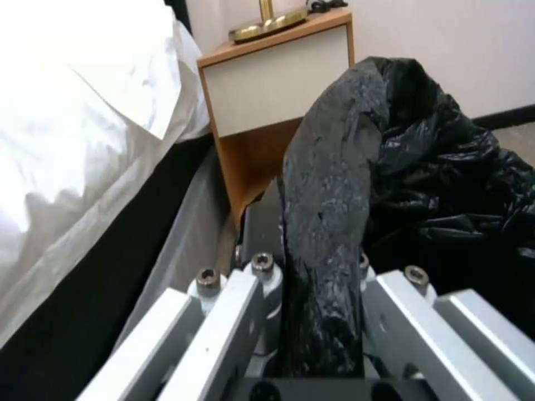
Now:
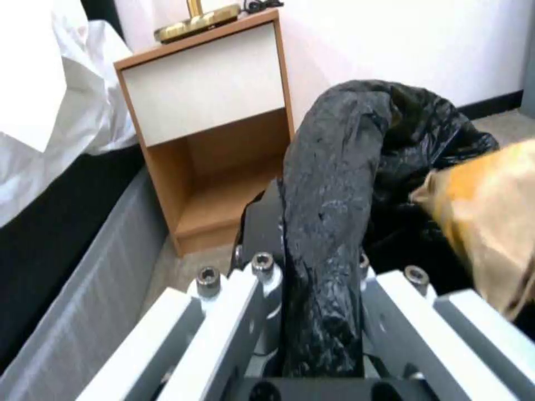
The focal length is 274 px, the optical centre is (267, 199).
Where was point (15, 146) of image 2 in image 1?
[138, 134]
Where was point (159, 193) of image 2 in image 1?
[227, 180]
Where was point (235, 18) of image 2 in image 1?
[304, 19]
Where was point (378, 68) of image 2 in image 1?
[435, 67]
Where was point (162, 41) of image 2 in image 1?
[236, 41]
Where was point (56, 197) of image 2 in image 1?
[153, 179]
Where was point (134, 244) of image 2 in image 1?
[205, 225]
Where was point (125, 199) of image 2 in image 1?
[196, 184]
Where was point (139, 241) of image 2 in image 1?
[208, 223]
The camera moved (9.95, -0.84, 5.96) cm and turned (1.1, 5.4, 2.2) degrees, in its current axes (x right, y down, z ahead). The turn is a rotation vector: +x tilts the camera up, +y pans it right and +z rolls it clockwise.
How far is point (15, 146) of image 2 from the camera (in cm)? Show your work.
Match in image 1: (138, 134)
Lens distortion: small, but non-square pixels can throw off triangulation
Depth ≈ 40.2 cm
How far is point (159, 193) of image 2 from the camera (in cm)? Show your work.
Match in image 1: (227, 180)
Lens distortion: small
Corrected for the turn = (227, 180) rotated by (-1.1, -5.4, -2.2) degrees = (200, 187)
Disparity in x = 200 − 159 = 41 px
Pixels from centre = 200 − 267 = -67 px
Depth = (focal length × move right − pixels from centre × move ahead) / disparity = (274 × 9.95 − (-67) × 5.96) / 41 = (2726.3 − (-399.32)) / 41 = 3125.62 / 41 = 76.2 cm
